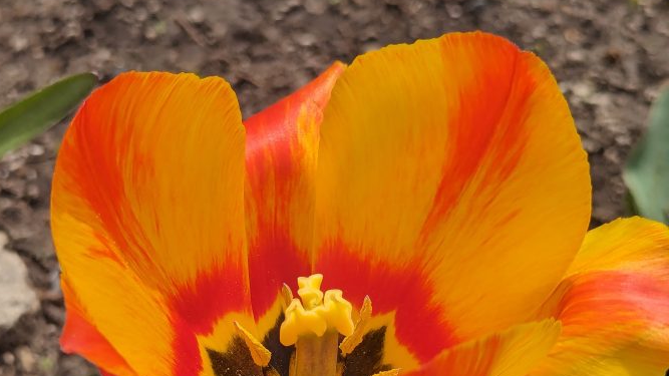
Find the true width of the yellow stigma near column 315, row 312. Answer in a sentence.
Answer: The estimated width of the yellow stigma near column 315, row 312 is 1.3 cm.
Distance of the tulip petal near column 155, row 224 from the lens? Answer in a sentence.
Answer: The camera sees the tulip petal near column 155, row 224 at a depth of 30.2 cm.
